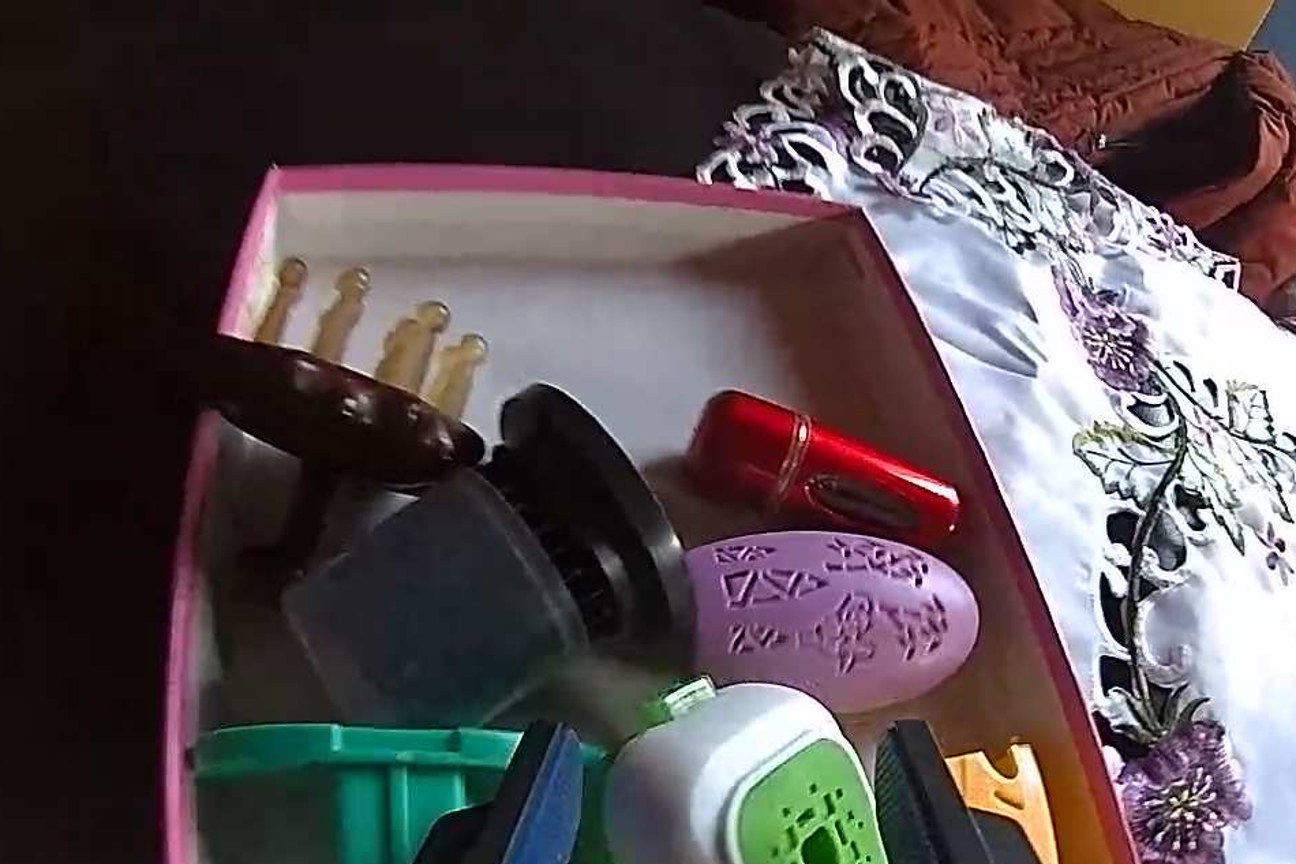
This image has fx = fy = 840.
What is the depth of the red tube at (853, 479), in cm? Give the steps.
Actual size ≈ 7.0 cm
Edges: (693, 436), (961, 509)
Size in the image = sqrt((961 - 693)^2 + (509 - 436)^2) = 278 px
Distance from the camera = focal length * actual size / size in the image = 840 * 7.0 / 278 = 21.2 cm
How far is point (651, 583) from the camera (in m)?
0.149
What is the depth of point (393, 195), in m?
0.214
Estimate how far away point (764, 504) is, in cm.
20.2
